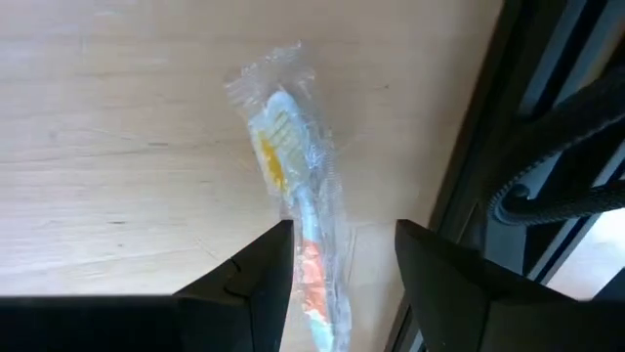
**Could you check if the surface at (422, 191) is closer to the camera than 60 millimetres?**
Nope.

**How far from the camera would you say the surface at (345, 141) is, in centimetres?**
It's 11.7 centimetres away.

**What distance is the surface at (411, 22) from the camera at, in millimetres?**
I'd say 98 millimetres.

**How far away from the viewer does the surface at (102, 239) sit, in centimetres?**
It's 11.6 centimetres away.

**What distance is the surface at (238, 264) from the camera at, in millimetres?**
It's roughly 71 millimetres from the lens.

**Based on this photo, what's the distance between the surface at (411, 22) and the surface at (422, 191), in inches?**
Best guess: 2.8 inches.

